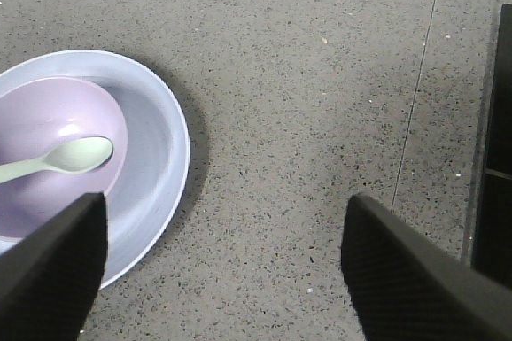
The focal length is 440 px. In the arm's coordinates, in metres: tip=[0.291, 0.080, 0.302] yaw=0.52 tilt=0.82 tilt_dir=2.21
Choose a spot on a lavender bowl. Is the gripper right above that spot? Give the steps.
Lavender bowl: at (44, 112)
Where the gripper would land: (259, 286)
Gap right in the picture ~ -0.184 m
Gap up in the picture ~ 0.142 m
Picture right, in the arm's axes = (cos(yaw), sin(yaw)) = (cos(0.52), sin(0.52)) = (0.868, 0.497)
Picture up, in the arm's axes = (-sin(yaw), cos(yaw)) = (-0.497, 0.868)
Move = gap right * picture right + gap up * picture up = -0.184 * (0.868, 0.497) + 0.142 * (-0.497, 0.868) = (-0.230, 0.032) m
New position = tip + move = (0.291, 0.080) + (-0.230, 0.032) = (0.061, 0.112) m
Length of the move = sqrt((-0.230)**2 + 0.032**2) = 0.232 m
Lined up (within 0.02 m)? 0.232 >= 0.02, so no
